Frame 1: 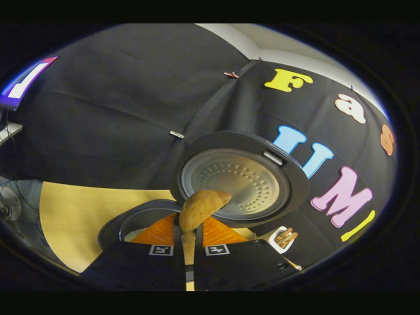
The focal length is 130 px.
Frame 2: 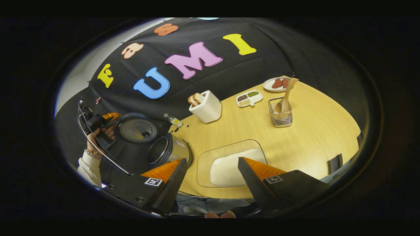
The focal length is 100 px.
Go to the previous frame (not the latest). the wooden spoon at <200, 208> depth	10.9 cm
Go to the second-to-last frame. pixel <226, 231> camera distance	9.6 cm
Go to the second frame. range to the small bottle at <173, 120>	82.1 cm
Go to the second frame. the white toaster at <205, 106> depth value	53.6 cm
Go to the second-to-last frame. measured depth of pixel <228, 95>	73.8 cm
